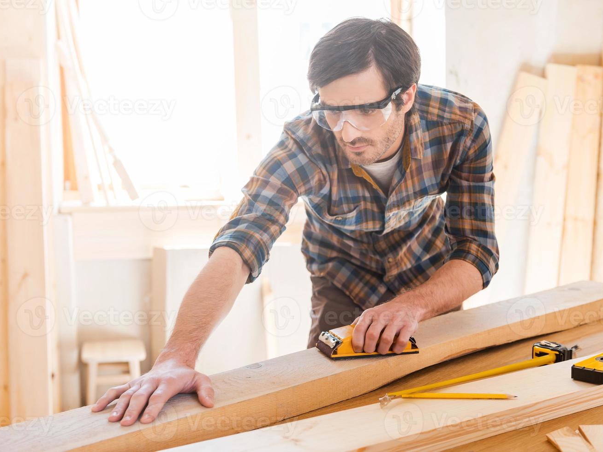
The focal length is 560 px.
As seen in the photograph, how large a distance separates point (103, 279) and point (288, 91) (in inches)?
62.4

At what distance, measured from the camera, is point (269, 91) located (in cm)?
344

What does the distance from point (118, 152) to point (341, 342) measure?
8.14 ft

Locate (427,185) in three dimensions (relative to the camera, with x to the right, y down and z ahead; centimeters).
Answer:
(42, -13, 184)

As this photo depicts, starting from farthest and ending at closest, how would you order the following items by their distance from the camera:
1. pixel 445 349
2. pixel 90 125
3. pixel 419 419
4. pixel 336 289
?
pixel 90 125
pixel 336 289
pixel 445 349
pixel 419 419

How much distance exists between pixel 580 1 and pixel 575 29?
16 centimetres

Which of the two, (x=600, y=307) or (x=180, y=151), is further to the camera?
(x=180, y=151)

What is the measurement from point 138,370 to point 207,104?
1636 millimetres

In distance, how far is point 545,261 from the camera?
10.9ft

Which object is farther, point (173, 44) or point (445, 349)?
point (173, 44)

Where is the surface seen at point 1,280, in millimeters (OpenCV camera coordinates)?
(-1491, 272, 2823)

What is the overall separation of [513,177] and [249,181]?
208 cm

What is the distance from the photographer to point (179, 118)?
11.5 feet

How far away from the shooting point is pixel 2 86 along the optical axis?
110 inches

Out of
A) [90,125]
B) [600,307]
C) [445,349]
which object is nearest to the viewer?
[445,349]

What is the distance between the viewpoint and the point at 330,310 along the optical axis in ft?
6.81

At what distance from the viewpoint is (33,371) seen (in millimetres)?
2775

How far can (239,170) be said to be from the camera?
3.41 meters

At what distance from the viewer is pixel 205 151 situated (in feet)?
11.7

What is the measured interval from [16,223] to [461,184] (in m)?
2.13

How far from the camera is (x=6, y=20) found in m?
2.78

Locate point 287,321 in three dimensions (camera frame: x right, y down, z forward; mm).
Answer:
(-81, 564, 3309)

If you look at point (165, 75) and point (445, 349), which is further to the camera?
point (165, 75)
